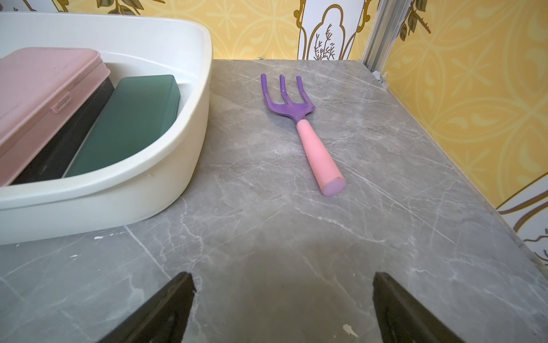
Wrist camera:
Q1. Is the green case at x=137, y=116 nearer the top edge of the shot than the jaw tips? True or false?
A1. true

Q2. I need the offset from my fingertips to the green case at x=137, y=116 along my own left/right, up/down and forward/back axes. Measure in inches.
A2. left by 6.3 inches; up by 1.7 inches; forward by 6.2 inches

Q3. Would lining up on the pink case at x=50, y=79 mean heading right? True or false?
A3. false

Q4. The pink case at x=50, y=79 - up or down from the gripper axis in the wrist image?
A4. up

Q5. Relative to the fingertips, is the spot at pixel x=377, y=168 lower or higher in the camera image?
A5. higher

